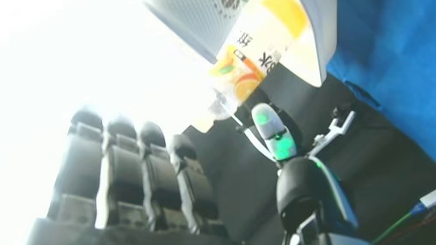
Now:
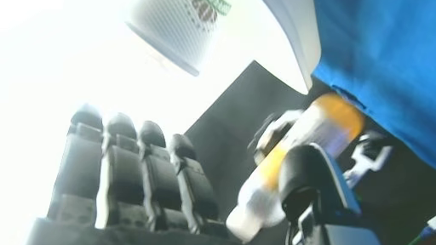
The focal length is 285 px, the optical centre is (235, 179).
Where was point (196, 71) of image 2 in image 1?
[214, 58]
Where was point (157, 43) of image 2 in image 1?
[178, 28]
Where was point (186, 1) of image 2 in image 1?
out of view
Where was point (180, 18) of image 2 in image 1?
[203, 2]
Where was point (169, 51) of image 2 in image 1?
[190, 36]
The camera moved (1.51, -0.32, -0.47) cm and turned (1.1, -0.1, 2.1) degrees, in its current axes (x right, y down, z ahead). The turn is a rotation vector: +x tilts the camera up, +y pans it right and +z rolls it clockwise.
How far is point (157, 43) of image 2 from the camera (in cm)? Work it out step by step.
In image 1: (178, 28)
Lens distortion: small
Without the rotation = (178, 28) rotated by (-1.1, 0.1, -2.1) degrees = (174, 37)
Parallax in x = 174 − 157 = 17 px
Pixels from centre = 174 − 235 = -61 px
Depth = (focal length × move right − pixels from centre × move ahead) ÷ parallax = (285 × 1.51 − (-61) × (-0.47)) ÷ 17 = (430.35 − 28.67) ÷ 17 = 401.68 ÷ 17 = 23.6 cm
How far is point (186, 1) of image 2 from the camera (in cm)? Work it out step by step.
In image 1: out of view, so can't triangulate
Depth ≈ 23.6 cm
